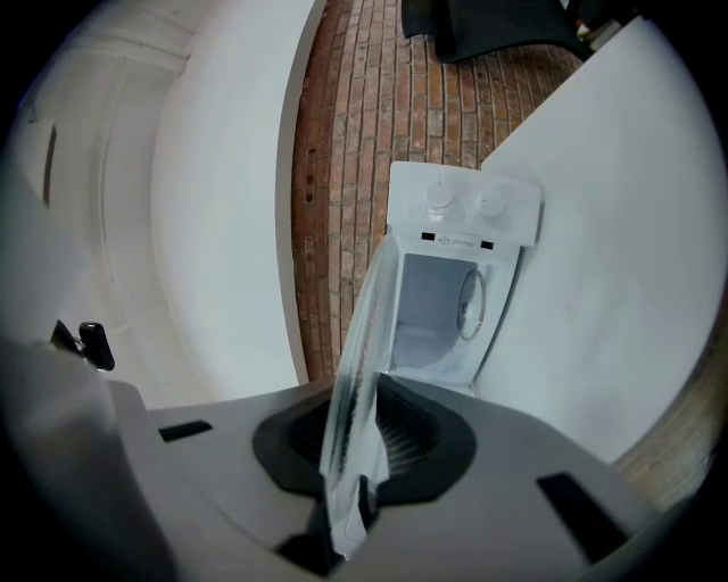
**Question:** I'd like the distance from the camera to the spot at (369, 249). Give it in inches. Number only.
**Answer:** 25.0

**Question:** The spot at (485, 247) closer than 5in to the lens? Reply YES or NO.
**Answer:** NO

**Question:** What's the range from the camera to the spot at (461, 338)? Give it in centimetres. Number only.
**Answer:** 42.6

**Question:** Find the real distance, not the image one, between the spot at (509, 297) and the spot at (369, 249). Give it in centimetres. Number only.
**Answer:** 47.1

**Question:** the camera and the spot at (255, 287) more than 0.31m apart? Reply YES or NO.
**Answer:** YES

